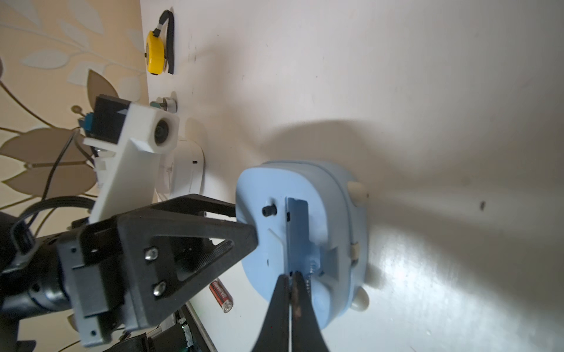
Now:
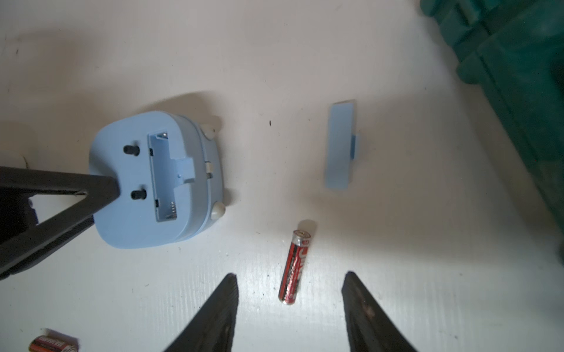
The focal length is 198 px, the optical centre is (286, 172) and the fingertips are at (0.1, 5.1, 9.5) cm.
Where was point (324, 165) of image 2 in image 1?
out of view
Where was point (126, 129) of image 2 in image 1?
[265, 181]
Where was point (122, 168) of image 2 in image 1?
[260, 226]
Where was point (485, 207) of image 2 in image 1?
out of view
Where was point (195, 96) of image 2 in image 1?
[342, 125]
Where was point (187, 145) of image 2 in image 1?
[331, 230]
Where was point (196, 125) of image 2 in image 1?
[343, 189]
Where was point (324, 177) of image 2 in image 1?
out of view
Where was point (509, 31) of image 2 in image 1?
out of view
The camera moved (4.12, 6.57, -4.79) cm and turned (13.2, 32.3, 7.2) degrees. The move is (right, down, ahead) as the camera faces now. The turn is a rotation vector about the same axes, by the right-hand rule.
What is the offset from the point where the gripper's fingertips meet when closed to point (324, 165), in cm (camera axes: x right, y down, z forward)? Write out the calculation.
Same point in image 1: out of view, so can't triangulate
Estimated depth ~ 14.9 cm
Right of the camera = (x - centre x) * depth / focal length = (324 - 286) * 14.9 / 198 = 2.9 cm
Down from the camera = (y - centre y) * depth / focal length = (165 - 172) * 14.9 / 198 = -0.5 cm
From the fingertips = (right, down, depth) - fingertips = (2.9, -0.5, 14.9) - (0.1, 5.1, 9.5) = (2.8, -5.6, 5.4) cm
Between the fingers? no
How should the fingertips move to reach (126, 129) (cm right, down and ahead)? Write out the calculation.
Same point in image 1: (265, 181)
Lens distortion: small
With the camera's turn undone = (265, 181) rotated by (-13.2, -32.3, -7.2) degrees = (130, 251)
Disparity in y = 251 - 129 = 122 px
Pixels from centre = 251 - 172 = 79 px
Depth = (focal length * move down - pixels from centre * move ahead) / disparity = (198 * 6.57 - 79 * (-4.79)) / 122 = (1300.86 - (-378.41)) / 122 = 1679.27 / 122 = 13.8 cm
Right of the camera ~ -11.2 cm
Down from the camera ~ -2.8 cm
From the fingertips = (right, down, depth) - fingertips = (-11.2, -2.8, 13.8) - (0.1, 5.1, 9.5) = (-11.3, -7.9, 4.3) cm
Between the fingers? no
